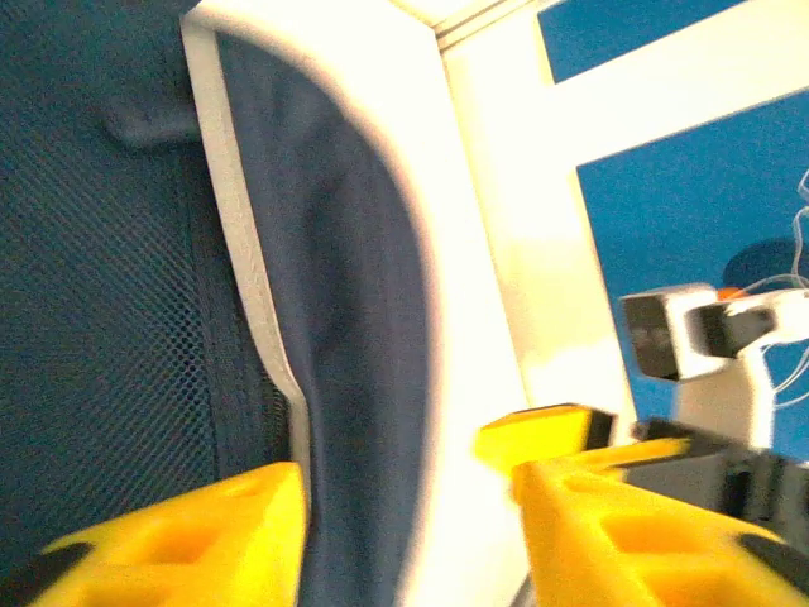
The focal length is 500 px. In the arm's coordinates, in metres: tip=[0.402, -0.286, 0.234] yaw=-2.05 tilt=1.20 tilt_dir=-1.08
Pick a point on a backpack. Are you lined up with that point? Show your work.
Backpack: pixel (127, 253)
Where the gripper would land, going straight down: (4, 504)
Offset right in the picture ~ 0.021 m
Offset up in the picture ~ 0.127 m
Picture right, in the arm's axes = (cos(yaw), sin(yaw)) = (cos(-2.05), sin(-2.05)) = (-0.461, -0.887)
Picture up, in the arm's axes = (-sin(yaw), cos(yaw)) = (0.887, -0.461)
Move = offset right * picture right + offset up * picture up = 0.021 * (-0.461, -0.887) + 0.127 * (0.887, -0.461) = (0.103, -0.077) m
Target = tip + move = (0.402, -0.286) + (0.103, -0.077) = (0.505, -0.363) m
Length of the move = sqrt(0.103**2 + (-0.077)**2) = 0.129 m
Lined up (within 0.02 m)? 0.129 >= 0.02, so no
